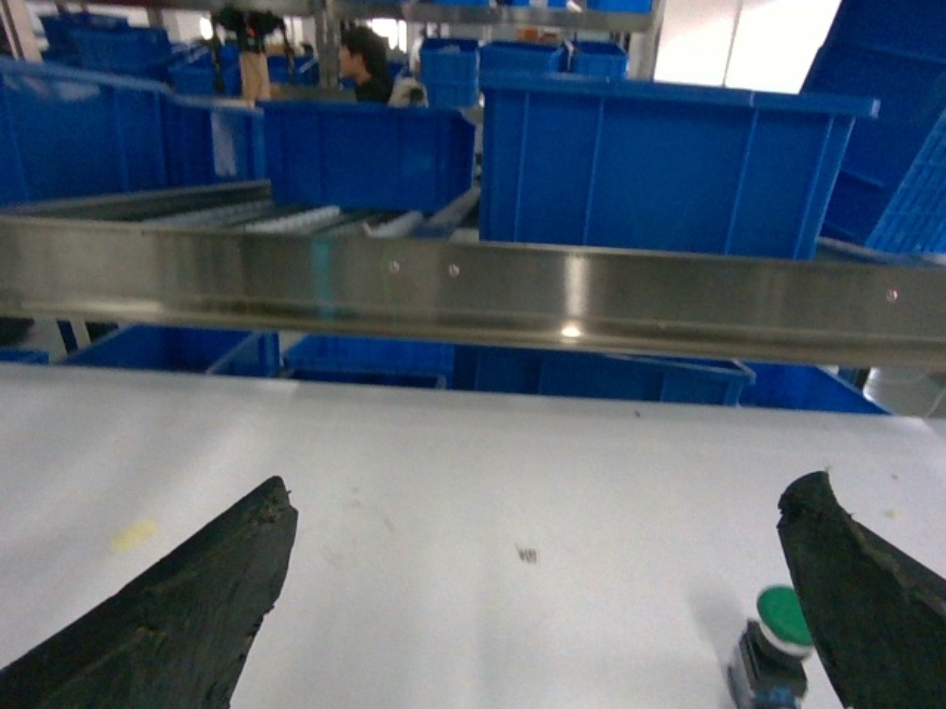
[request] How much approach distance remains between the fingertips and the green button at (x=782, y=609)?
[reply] 13 cm
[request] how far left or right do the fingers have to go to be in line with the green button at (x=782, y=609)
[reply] right: 15 cm
